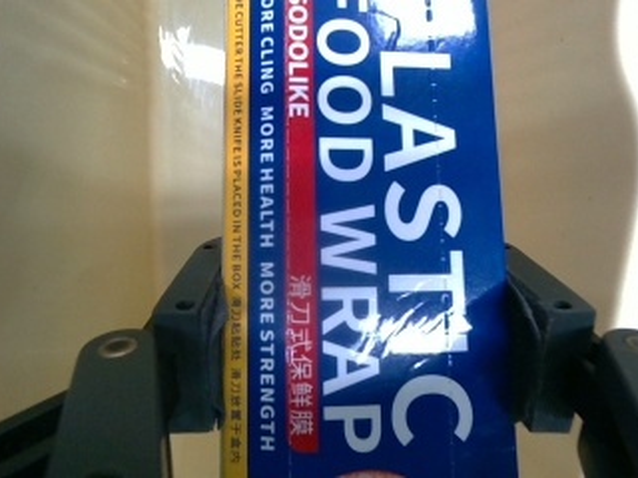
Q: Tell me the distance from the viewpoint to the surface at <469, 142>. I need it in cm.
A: About 8.4 cm.
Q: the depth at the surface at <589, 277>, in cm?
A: About 12.0 cm.
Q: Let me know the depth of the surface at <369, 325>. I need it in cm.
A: About 8.0 cm.
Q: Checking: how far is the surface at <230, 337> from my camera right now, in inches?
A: About 3.1 in.
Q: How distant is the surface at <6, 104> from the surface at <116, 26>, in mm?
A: About 93 mm.
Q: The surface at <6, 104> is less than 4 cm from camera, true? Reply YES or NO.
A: NO.
